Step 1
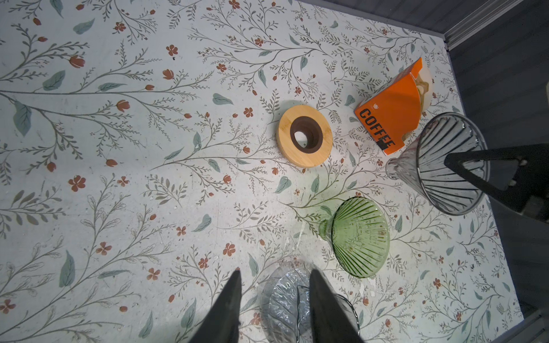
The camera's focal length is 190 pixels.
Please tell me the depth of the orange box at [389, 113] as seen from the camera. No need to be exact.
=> 34 centimeters
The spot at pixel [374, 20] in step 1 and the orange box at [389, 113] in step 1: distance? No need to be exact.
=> 30 centimeters
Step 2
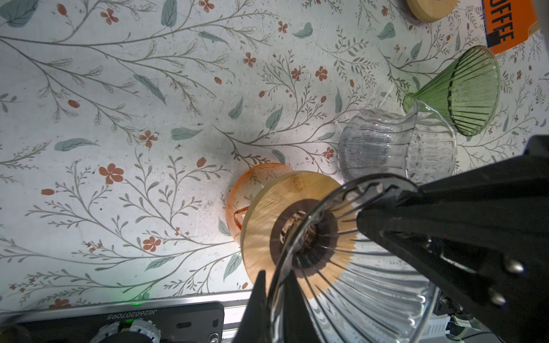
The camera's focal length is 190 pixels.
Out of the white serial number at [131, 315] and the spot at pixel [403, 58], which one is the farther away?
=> the spot at pixel [403, 58]
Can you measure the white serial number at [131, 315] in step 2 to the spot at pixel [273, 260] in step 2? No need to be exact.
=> 19 centimeters
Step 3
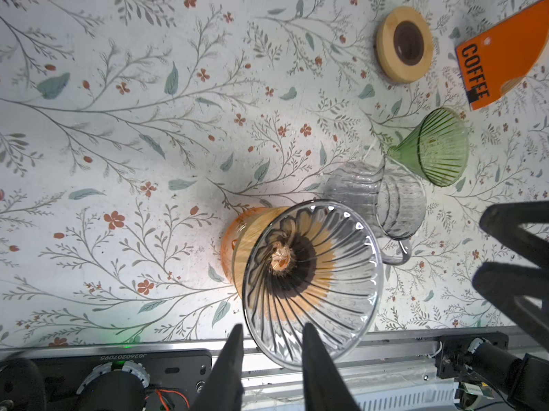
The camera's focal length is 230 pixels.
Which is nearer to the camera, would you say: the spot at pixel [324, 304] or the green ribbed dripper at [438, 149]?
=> the spot at pixel [324, 304]
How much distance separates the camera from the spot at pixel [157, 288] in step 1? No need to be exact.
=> 24 centimeters
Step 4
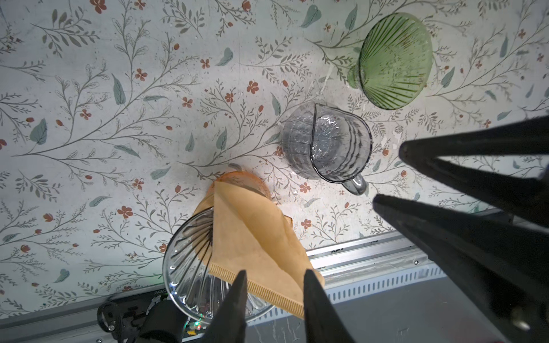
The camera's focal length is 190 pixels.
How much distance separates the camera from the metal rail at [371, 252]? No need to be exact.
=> 38 centimeters
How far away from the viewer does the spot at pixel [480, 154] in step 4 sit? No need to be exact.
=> 9 centimeters
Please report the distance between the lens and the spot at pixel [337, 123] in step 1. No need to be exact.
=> 38 centimeters
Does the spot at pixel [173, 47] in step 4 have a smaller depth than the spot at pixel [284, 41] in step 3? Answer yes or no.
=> yes
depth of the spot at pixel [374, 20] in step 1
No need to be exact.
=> 48 centimeters
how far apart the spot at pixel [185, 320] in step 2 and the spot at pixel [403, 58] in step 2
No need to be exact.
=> 43 centimeters
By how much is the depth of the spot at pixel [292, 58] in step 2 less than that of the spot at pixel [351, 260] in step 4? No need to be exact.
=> 15 centimeters
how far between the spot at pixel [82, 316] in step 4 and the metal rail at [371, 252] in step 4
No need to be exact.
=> 52 centimeters
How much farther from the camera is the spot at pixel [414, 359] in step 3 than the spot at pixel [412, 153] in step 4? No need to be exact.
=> 30 centimeters
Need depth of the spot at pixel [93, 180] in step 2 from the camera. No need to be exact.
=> 18 centimeters
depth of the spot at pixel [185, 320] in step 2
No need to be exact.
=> 22 centimeters
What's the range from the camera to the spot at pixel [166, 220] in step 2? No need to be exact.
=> 21 centimeters
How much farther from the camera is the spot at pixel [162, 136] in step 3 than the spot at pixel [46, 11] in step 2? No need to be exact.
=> 10 centimeters
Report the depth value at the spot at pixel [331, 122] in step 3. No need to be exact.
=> 34 centimeters
